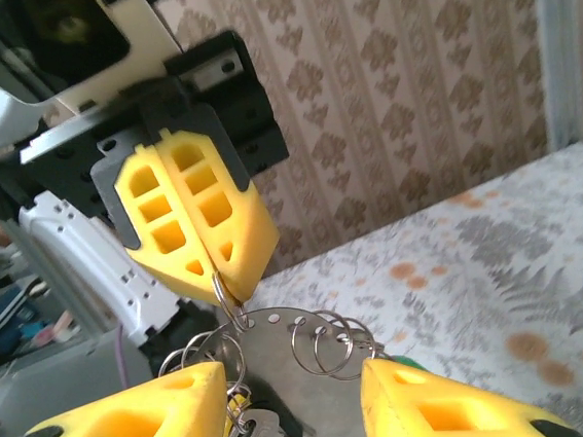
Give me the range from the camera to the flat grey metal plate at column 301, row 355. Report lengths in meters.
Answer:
0.138 m
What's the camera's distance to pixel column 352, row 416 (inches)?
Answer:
5.6 in
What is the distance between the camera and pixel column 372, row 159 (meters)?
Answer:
0.784 m
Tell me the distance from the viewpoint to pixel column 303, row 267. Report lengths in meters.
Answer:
0.736 m
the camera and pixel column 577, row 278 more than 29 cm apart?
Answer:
yep
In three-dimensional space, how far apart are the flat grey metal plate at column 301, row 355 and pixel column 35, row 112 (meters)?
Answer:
0.313 m
